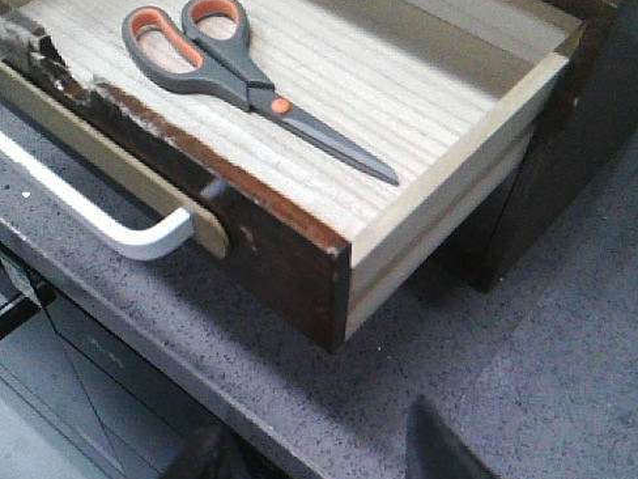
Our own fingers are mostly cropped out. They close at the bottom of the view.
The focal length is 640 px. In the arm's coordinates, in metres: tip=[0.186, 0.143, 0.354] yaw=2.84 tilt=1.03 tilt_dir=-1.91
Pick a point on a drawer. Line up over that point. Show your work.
Drawer: pixel (437, 81)
Spot straight below the gripper: below the image
Offset right in the image ≈ 0.076 m
Offset up in the image ≈ 0.279 m
Image right, in the arm's axes = (cos(yaw), sin(yaw)) = (cos(2.84), sin(2.84)) = (-0.955, 0.297)
Image up, in the arm's axes = (-sin(yaw), cos(yaw)) = (-0.297, -0.955)
Move = offset right * image right + offset up * image up = 0.076 * (-0.955, 0.297) + 0.279 * (-0.297, -0.955) = (-0.155, -0.244) m
Goal = tip + move = (0.186, 0.143) + (-0.155, -0.244) = (0.031, -0.101) m
Distance to move = sqrt((-0.155)^2 + (-0.244)^2) = 0.289 m
Already lined up (within 0.02 m)? 0.289 >= 0.02, so no
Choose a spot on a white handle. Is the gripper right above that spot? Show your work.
White handle: pixel (149, 244)
Spot straight below the gripper: below the image
Offset right in the image ≈ -0.066 m
Offset up in the image ≈ 0.137 m
Image right, in the arm's axes = (cos(yaw), sin(yaw)) = (cos(2.84), sin(2.84)) = (-0.955, 0.297)
Image up, in the arm's axes = (-sin(yaw), cos(yaw)) = (-0.297, -0.955)
Move = offset right * image right + offset up * image up = -0.066 * (-0.955, 0.297) + 0.137 * (-0.297, -0.955) = (0.022, -0.150) m
Goal = tip + move = (0.186, 0.143) + (0.022, -0.150) = (0.208, -0.007) m
Distance to move = sqrt(0.022^2 + (-0.150)^2) = 0.152 m
Lined up (within 0.02 m)? 0.152 >= 0.02, so no
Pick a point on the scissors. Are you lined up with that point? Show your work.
Scissors: pixel (225, 73)
Spot straight below the gripper: below the image
Offset right in the image ≈ -0.045 m
Offset up in the image ≈ 0.275 m
Image right, in the arm's axes = (cos(yaw), sin(yaw)) = (cos(2.84), sin(2.84)) = (-0.955, 0.297)
Image up, in the arm's axes = (-sin(yaw), cos(yaw)) = (-0.297, -0.955)
Move = offset right * image right + offset up * image up = -0.045 * (-0.955, 0.297) + 0.275 * (-0.297, -0.955) = (-0.039, -0.276) m
Goal = tip + move = (0.186, 0.143) + (-0.039, -0.276) = (0.147, -0.133) m
Distance to move = sqrt((-0.039)^2 + (-0.276)^2) = 0.279 m
Lined up (within 0.02 m)? 0.279 >= 0.02, so no
